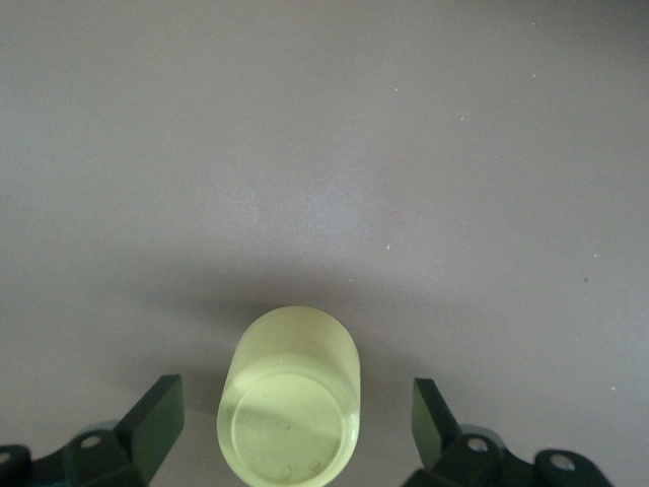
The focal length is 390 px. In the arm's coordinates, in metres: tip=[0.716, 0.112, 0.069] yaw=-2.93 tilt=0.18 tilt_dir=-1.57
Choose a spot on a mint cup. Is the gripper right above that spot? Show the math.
Mint cup: at (289, 408)
Spot straight below the gripper: (301, 388)
Gap right in the image ≈ -0.004 m
Gap up in the image ≈ -0.004 m
Image right, in the arm's axes = (cos(yaw), sin(yaw)) = (cos(-2.93), sin(-2.93)) = (-0.978, -0.210)
Image up, in the arm's axes = (-sin(yaw), cos(yaw)) = (0.210, -0.978)
Move = gap right × image right + gap up × image up = -0.004 × (-0.978, -0.210) + (-0.004) × (0.210, -0.978) = (0.003, 0.005) m
Target = tip + move = (0.716, 0.112) + (0.003, 0.005) = (0.719, 0.117) m
Length of the move = √(0.003² + 0.005²) = 0.006 m
Lined up (within 0.02 m)? 0.006 < 0.02, so yes
